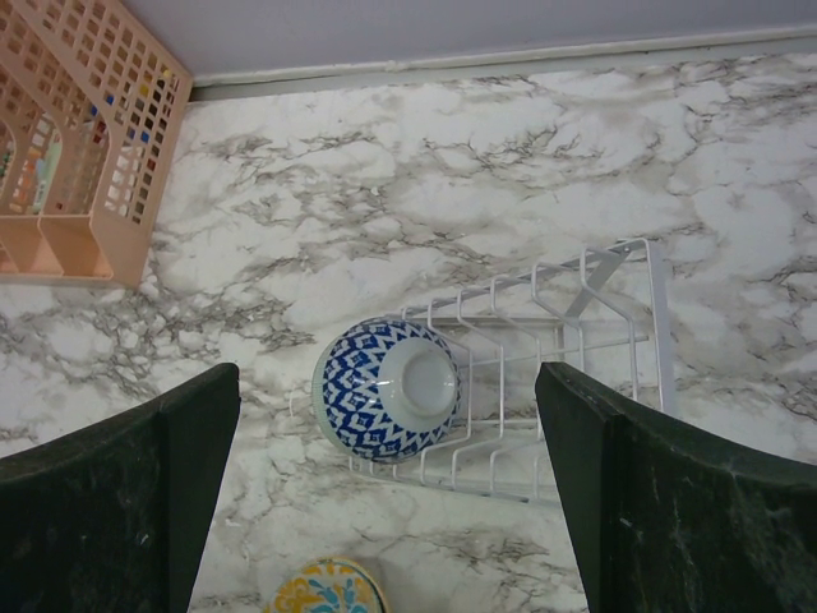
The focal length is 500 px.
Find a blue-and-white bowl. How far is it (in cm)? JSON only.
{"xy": [387, 388], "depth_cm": 35.2}
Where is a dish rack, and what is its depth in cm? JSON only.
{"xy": [494, 335], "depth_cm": 50.1}
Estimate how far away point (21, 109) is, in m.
0.654
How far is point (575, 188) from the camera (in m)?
0.517
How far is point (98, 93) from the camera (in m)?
0.572
